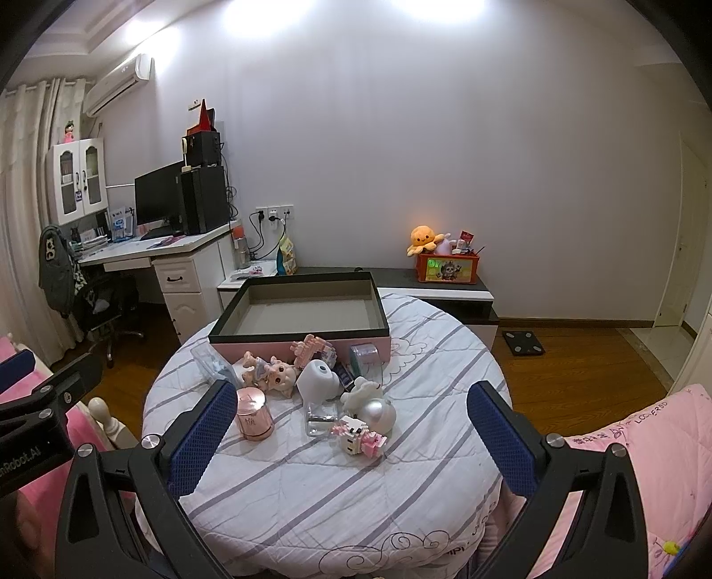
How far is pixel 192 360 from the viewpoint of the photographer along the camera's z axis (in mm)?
408

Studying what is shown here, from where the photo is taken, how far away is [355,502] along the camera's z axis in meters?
0.215

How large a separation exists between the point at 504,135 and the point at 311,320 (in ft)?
5.058

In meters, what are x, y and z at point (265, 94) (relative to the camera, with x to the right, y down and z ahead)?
(-0.500, -1.245, 1.215)

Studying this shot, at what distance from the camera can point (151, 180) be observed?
4.381ft

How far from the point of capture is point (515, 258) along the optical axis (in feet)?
4.923

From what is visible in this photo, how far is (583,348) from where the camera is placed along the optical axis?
140.7 centimetres

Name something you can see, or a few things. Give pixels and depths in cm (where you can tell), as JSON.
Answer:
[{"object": "rose-gold jar", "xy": [253, 414], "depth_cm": 26.8}, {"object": "striped cloth", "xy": [334, 489], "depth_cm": 23.0}, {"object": "small glass", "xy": [322, 418]}, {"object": "scale", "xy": [523, 341], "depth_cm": 152.8}]

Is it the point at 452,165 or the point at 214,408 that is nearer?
the point at 214,408

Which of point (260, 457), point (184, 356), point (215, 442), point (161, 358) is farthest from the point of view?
point (161, 358)

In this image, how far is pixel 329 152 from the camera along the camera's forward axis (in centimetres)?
136.3

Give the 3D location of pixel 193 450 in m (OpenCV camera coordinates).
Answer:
(-0.049, 0.046, 0.068)

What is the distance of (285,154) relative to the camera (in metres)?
1.386

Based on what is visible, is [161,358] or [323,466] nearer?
[323,466]

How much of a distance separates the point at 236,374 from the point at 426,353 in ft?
0.949

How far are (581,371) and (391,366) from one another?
163.3 cm

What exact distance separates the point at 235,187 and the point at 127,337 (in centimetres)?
146.7

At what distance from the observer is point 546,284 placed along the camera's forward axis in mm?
1539
